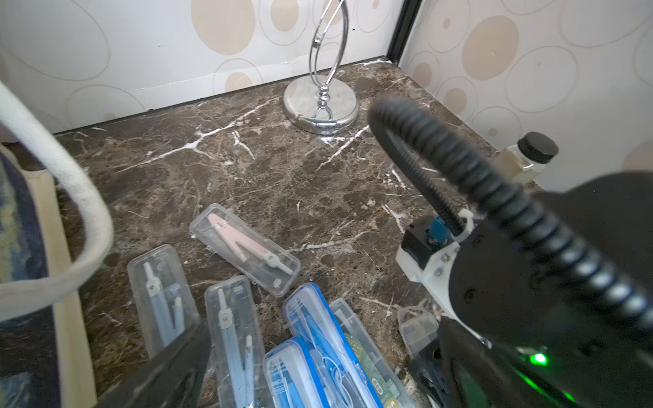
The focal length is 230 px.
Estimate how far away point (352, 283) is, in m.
0.28
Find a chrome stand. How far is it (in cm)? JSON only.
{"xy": [320, 101], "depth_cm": 41.7}
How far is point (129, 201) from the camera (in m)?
0.30
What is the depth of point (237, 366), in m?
0.22
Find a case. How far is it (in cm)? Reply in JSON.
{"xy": [264, 261], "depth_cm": 26.8}
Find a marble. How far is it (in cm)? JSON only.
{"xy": [320, 193], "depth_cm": 34.0}
